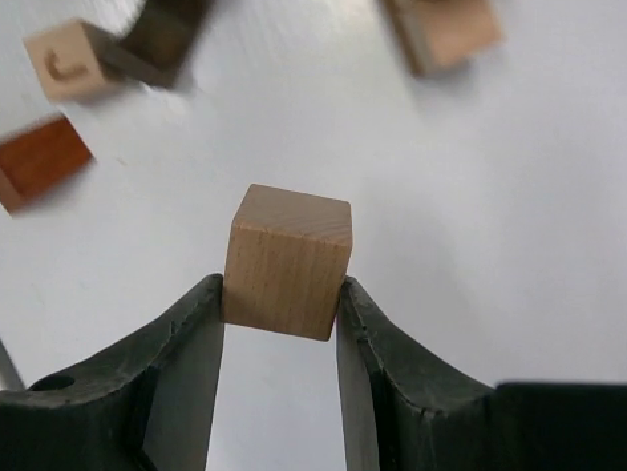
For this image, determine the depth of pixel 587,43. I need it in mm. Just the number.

261

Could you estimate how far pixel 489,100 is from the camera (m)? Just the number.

0.267

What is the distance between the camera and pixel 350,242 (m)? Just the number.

0.130

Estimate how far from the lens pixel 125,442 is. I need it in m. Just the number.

0.064

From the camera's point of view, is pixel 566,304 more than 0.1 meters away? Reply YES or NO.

YES.

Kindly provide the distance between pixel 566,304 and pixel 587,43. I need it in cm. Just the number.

13.7

